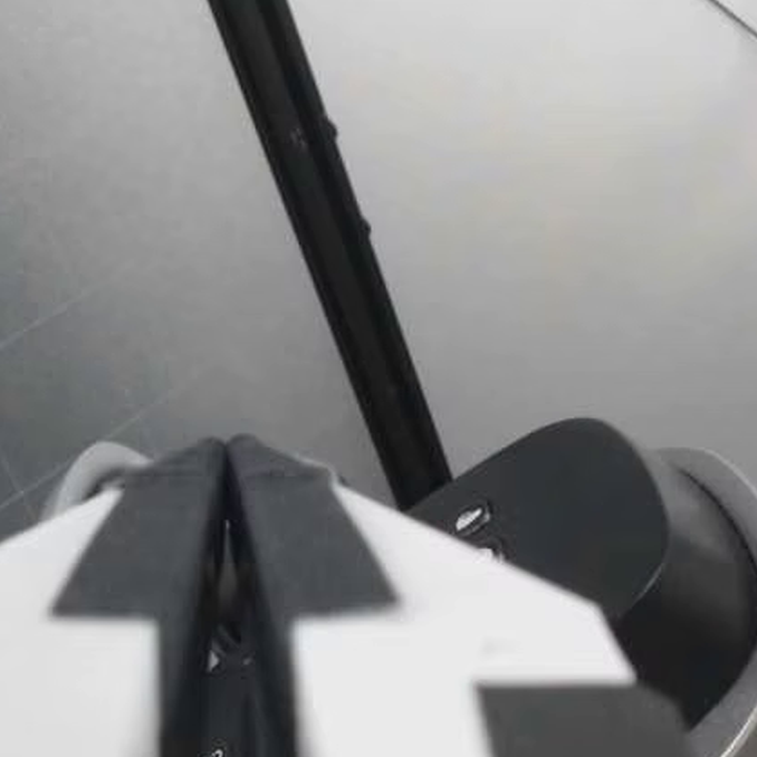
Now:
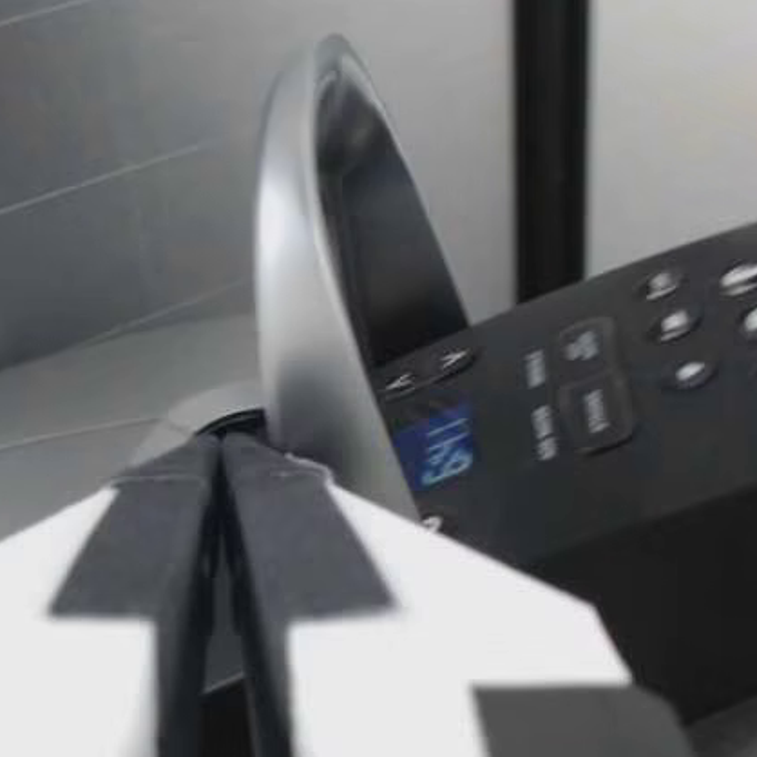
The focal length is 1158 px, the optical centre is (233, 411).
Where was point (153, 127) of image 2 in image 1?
[34, 452]
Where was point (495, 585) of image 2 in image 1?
on the gripper
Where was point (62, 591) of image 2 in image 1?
on the gripper
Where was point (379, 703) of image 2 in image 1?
on the gripper
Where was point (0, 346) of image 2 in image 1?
out of view
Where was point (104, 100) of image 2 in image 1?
out of view
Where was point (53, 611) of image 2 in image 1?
on the gripper
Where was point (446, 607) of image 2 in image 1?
on the gripper
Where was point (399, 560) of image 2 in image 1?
on the gripper
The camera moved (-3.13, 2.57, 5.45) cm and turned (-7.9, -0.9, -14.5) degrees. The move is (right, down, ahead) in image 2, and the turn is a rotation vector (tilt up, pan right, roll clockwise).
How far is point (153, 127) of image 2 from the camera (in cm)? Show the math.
Match in image 1: (34, 452)
Lens distortion: small
Corrected for the turn = (34, 452) rotated by (7.9, 0.9, 14.5) degrees = (67, 244)
Parallax in y = 244 - 127 = 117 px
Pixels from centre = 244 - 411 = -167 px
Depth = (focal length * move down - pixels from centre * move ahead) / parallax = (1158 * 2.57 - (-167) * 5.45) / 117 = (2976.06 - (-910.15)) / 117 = 3886.21 / 117 = 33.2 cm
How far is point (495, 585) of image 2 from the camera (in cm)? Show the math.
Match in image 1: it moves with the camera, so can't triangulate
Estimated depth ~ 7.5 cm
